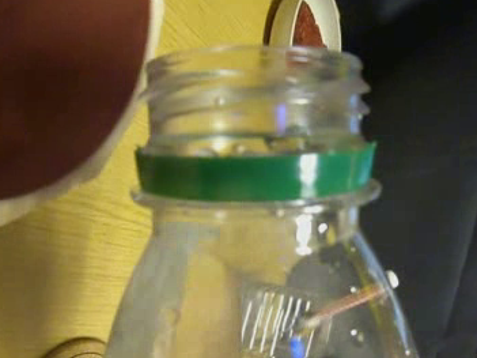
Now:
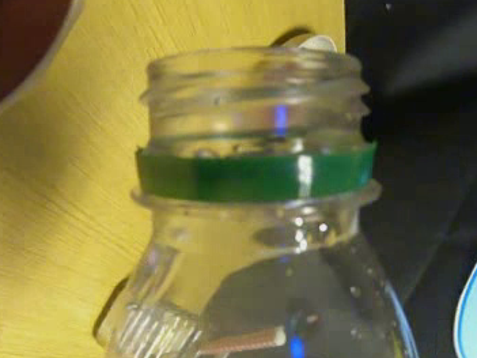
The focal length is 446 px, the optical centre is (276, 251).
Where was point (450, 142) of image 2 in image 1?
[463, 50]
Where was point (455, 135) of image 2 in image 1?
[465, 43]
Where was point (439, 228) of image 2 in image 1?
out of view
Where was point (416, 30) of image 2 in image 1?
out of view
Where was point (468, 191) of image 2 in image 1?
out of view
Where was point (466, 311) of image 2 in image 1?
out of view
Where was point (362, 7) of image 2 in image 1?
out of view
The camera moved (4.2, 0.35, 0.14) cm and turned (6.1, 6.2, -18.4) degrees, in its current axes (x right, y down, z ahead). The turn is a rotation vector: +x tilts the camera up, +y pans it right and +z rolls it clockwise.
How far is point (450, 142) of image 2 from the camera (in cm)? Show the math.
Same point in image 1: (463, 50)
Lens distortion: too large to triangulate
Depth ≈ 70.8 cm
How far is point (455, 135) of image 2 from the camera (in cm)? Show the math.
Same point in image 1: (465, 43)
Lens distortion: too large to triangulate
Depth ≈ 71.0 cm
